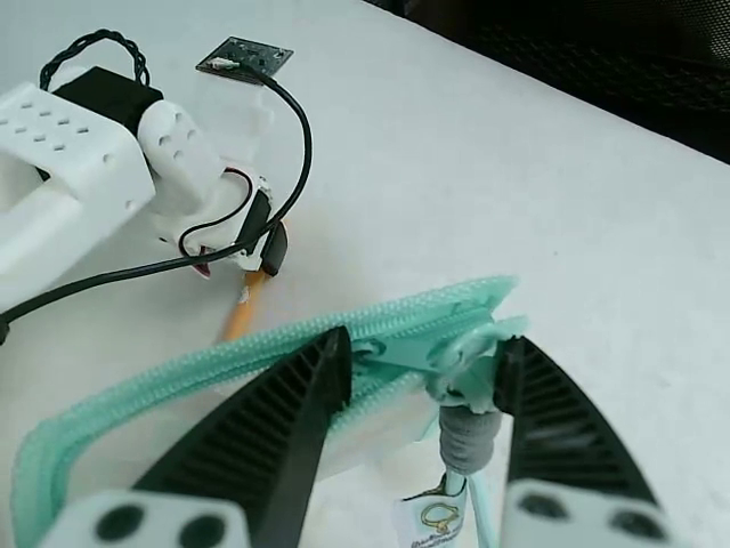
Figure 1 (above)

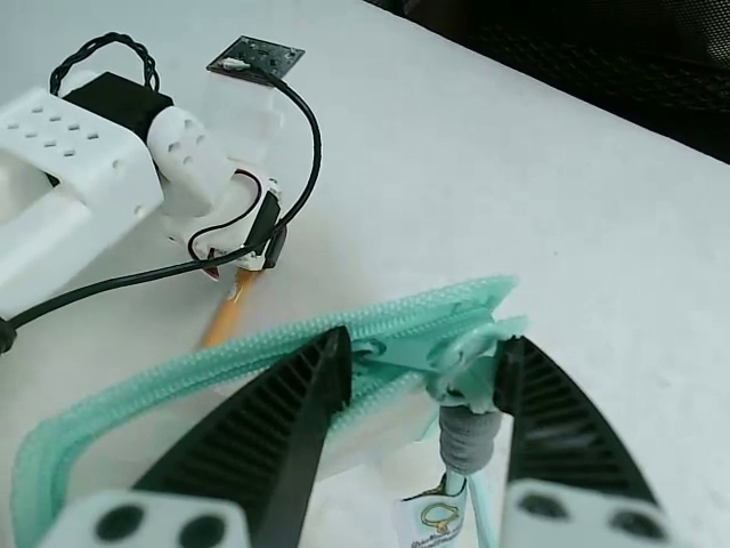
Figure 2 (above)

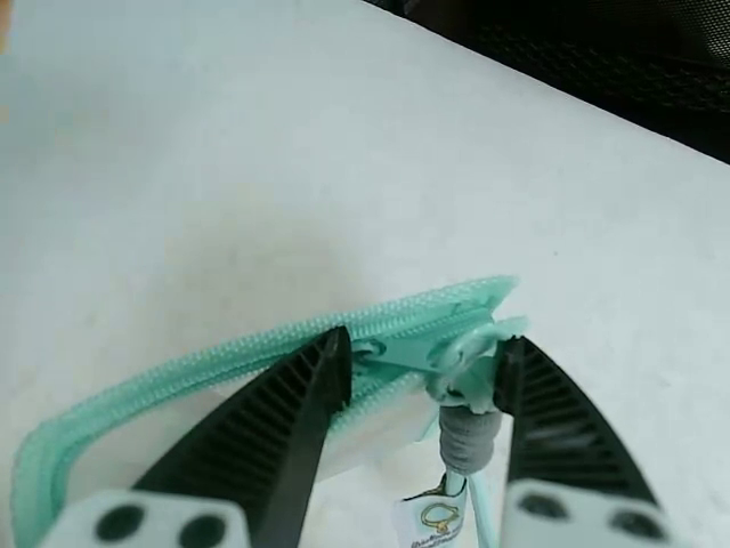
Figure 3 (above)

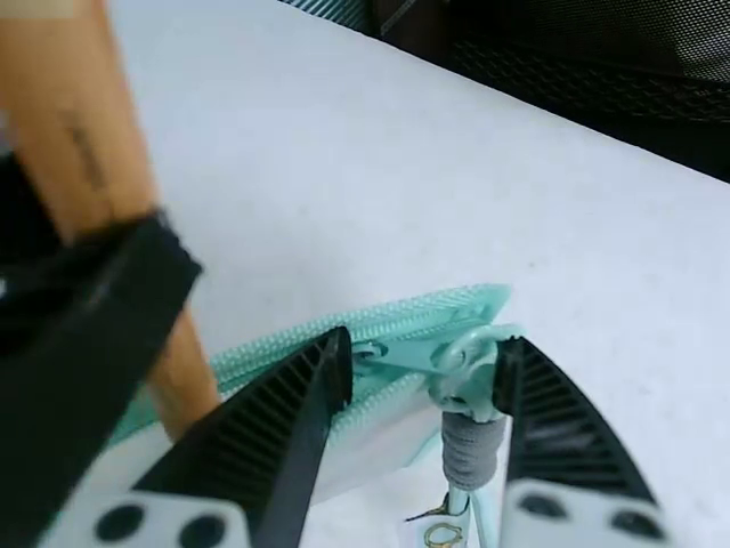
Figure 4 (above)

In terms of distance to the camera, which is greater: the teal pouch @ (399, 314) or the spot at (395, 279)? spot at (395, 279)
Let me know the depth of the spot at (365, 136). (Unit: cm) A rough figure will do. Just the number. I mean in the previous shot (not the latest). 34
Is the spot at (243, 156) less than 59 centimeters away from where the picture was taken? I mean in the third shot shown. Yep.
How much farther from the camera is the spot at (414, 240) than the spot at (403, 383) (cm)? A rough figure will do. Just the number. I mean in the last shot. 18
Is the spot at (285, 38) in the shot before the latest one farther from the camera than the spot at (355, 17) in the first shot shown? Nope.
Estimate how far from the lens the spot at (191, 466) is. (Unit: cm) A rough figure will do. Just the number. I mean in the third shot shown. 9
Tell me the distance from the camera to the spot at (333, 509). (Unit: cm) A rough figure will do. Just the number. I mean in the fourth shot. 27
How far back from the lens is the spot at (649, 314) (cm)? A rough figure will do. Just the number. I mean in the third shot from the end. 32
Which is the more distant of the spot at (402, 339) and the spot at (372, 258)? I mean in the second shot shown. spot at (372, 258)
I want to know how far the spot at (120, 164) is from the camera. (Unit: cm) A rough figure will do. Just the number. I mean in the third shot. 33
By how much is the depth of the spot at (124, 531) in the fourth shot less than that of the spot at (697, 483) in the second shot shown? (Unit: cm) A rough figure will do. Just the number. 22
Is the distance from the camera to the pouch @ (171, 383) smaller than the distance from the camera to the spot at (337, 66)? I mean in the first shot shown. Yep.
